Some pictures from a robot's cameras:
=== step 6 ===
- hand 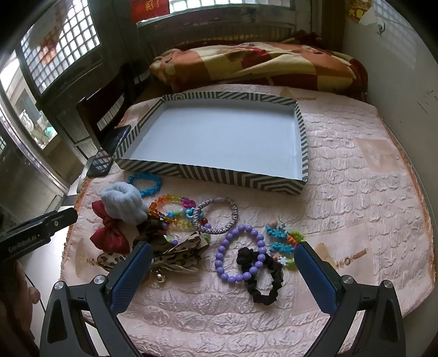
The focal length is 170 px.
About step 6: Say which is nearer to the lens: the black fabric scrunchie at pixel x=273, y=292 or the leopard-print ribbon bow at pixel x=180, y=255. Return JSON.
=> {"estimate": "black fabric scrunchie"}
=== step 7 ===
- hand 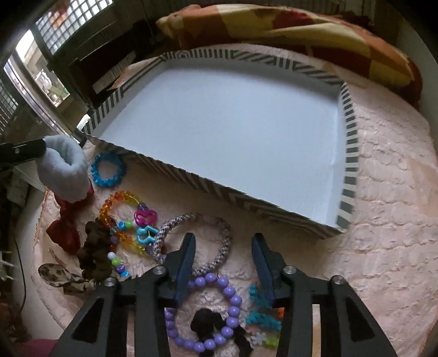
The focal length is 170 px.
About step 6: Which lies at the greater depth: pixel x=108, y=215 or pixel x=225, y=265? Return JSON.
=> {"estimate": "pixel x=108, y=215"}
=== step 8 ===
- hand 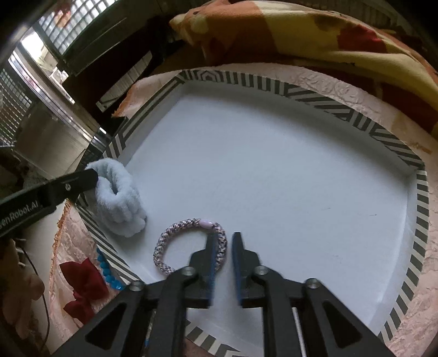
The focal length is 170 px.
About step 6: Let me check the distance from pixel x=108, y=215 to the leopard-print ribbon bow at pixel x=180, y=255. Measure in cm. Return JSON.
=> {"estimate_cm": 14.4}
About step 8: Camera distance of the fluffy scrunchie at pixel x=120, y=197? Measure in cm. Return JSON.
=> {"estimate_cm": 11.9}
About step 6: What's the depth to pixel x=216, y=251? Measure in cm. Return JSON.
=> {"estimate_cm": 19.9}
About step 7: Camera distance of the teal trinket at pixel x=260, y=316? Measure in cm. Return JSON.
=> {"estimate_cm": 10.1}
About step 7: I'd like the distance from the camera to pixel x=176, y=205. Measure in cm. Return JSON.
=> {"estimate_cm": 14.8}
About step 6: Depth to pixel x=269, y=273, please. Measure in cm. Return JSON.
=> {"estimate_cm": 17.7}
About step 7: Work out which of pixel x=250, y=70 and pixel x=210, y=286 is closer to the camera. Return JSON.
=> {"estimate": "pixel x=210, y=286"}
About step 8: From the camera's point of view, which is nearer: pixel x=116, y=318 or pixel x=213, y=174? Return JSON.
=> {"estimate": "pixel x=116, y=318"}
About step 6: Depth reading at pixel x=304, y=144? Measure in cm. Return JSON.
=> {"estimate_cm": 23.2}
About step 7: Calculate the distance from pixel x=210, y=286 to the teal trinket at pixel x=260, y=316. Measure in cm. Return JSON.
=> {"estimate_cm": 4.6}
